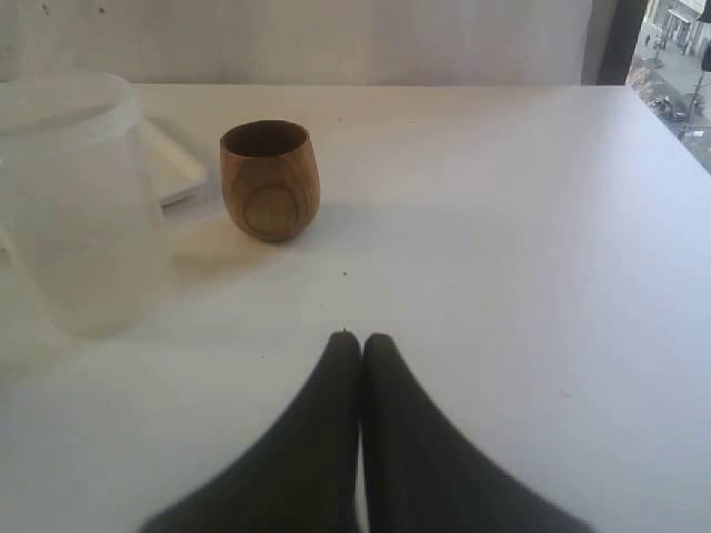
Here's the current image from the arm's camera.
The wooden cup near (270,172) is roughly 3.0 inches across.
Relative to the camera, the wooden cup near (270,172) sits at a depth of 16.4 inches.
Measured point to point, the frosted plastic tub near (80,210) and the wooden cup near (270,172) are 5.5 inches apart.
